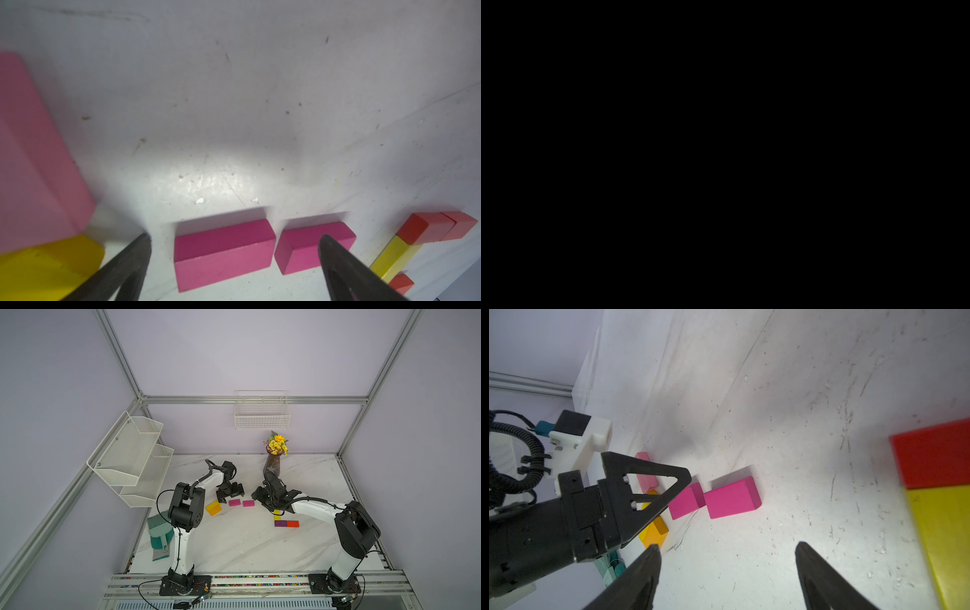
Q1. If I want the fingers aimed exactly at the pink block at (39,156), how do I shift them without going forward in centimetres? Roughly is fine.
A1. left by 6 cm, up by 6 cm

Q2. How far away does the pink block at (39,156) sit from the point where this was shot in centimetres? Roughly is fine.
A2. 5 cm

